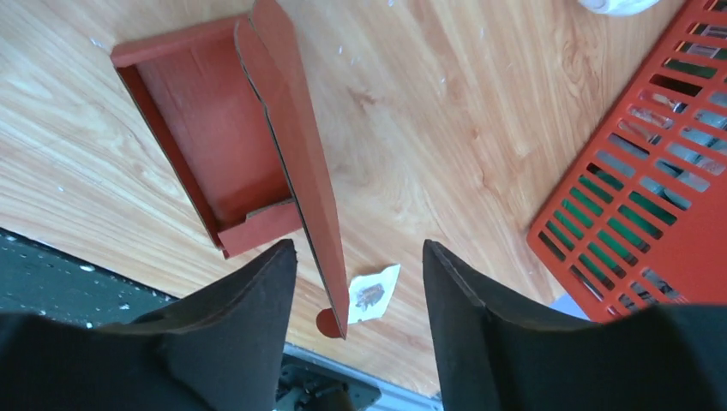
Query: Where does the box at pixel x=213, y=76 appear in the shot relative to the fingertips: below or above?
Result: The box at pixel x=213, y=76 appears above the fingertips in the shot.
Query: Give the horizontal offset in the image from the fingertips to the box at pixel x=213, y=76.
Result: Approximately 8 centimetres to the left.
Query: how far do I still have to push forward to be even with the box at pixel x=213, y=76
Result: Close to 10 centimetres.
